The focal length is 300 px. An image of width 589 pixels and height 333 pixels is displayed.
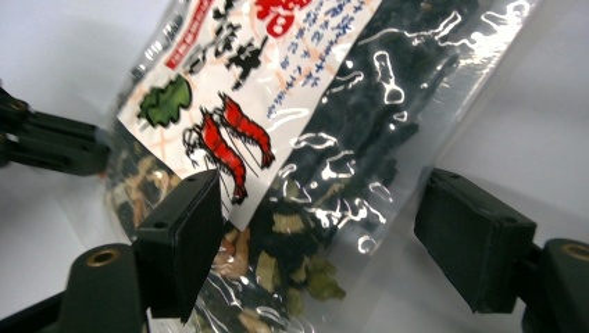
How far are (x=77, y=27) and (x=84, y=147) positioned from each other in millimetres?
163

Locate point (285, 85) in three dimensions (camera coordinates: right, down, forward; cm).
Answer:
(-0.3, -3.2, 12.1)

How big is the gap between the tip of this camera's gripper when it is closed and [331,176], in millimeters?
7

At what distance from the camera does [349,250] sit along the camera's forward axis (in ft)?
0.346

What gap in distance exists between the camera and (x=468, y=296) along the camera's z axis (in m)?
0.071

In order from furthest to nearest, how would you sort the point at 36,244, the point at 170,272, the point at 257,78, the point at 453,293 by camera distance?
the point at 36,244
the point at 257,78
the point at 453,293
the point at 170,272

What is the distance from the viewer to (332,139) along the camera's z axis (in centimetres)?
10.9

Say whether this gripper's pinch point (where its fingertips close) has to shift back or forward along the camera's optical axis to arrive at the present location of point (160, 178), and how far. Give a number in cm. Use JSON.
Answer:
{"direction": "forward", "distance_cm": 2.1}

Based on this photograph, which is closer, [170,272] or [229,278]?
[170,272]

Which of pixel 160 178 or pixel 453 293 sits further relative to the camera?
pixel 160 178

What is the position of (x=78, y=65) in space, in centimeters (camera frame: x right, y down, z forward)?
(-17.0, -8.0, 23.7)

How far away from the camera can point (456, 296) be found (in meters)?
0.104

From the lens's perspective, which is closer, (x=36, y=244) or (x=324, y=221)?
(x=324, y=221)

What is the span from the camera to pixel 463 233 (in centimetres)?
7.3

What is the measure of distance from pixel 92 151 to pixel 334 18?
0.451 feet

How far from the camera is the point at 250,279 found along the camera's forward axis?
113 mm

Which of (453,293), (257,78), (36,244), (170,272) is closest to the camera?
(170,272)

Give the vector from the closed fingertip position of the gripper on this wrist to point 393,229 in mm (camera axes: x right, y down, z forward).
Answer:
(30, 18, 6)

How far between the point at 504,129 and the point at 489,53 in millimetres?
32

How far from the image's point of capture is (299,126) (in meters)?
0.114

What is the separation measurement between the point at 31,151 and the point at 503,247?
0.207m

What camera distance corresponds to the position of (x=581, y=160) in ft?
0.336

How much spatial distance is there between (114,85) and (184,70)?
0.330 ft

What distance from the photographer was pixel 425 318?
0.347ft

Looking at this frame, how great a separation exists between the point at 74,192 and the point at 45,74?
0.427 ft

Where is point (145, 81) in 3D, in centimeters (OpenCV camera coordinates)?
(-7.7, -4.4, 15.4)

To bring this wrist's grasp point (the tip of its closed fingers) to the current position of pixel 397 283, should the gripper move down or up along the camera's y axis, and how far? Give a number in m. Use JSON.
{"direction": "down", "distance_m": 0.037}
